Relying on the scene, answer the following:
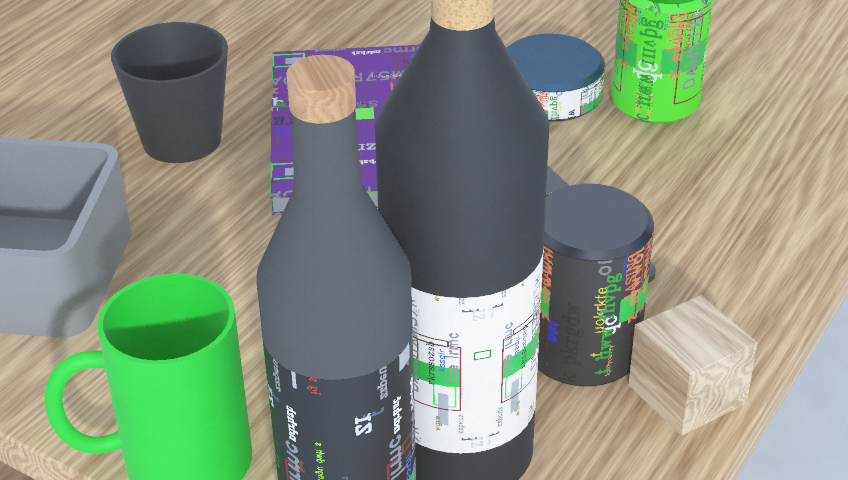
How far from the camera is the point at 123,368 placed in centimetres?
77.7

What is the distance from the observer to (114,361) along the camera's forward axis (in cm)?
78.0

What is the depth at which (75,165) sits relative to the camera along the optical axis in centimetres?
101.5

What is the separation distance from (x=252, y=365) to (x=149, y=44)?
12.27 inches

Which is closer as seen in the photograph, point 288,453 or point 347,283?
point 347,283

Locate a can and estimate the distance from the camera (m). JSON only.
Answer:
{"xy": [561, 73], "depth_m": 1.135}

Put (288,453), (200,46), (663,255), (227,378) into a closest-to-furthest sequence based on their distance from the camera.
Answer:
(288,453)
(227,378)
(663,255)
(200,46)

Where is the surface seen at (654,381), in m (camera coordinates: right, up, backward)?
(0.140, -0.086, -0.882)

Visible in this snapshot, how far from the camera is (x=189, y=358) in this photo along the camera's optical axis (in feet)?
2.529

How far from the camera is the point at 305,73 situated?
0.638m

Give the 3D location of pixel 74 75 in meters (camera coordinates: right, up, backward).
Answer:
(-0.292, 0.137, -1.207)

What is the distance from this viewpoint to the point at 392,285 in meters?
0.691

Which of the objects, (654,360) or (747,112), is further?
(747,112)

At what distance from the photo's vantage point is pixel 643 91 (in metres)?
1.119

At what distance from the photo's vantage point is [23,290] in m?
0.930

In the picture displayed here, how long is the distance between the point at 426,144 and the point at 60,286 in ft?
1.108

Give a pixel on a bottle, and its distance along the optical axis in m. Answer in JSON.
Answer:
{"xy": [468, 241], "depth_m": 0.719}

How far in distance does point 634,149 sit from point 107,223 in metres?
0.403

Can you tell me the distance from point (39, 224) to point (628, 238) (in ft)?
1.450
